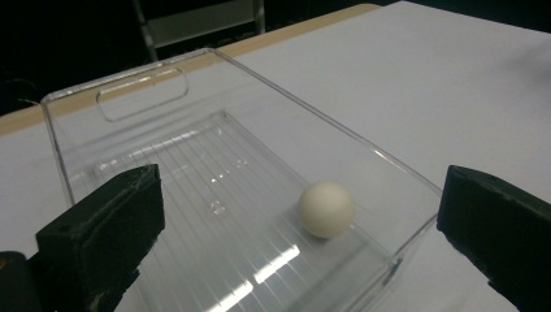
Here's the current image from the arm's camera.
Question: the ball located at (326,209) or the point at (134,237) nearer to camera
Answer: the point at (134,237)

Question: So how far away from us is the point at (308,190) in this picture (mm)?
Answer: 203 mm

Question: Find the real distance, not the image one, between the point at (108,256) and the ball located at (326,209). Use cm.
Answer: 14.7 cm

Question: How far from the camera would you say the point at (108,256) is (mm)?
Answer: 62 mm

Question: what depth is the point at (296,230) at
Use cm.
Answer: 22.4 cm

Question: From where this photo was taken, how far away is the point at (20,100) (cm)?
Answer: 124.8 cm

